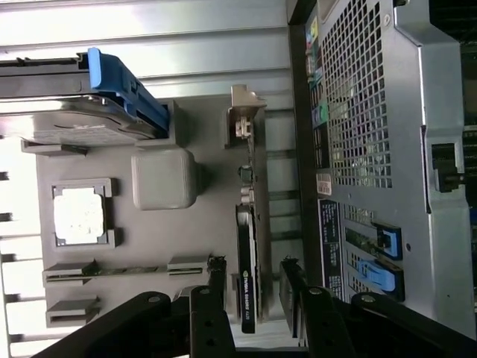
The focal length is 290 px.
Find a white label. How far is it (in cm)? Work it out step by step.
Pixel: (323, 179)
Opposite edges: (324, 174), (324, 194)
Apparent span = 194 - 174 = 20 px
Actual span ≈ 1.7 cm
Depth = focal length × actual span / apparent span = 290 × 1.7 / 20 = 24.6 cm
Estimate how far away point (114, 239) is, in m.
0.268
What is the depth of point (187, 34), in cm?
28.4
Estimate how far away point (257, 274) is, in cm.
21.2
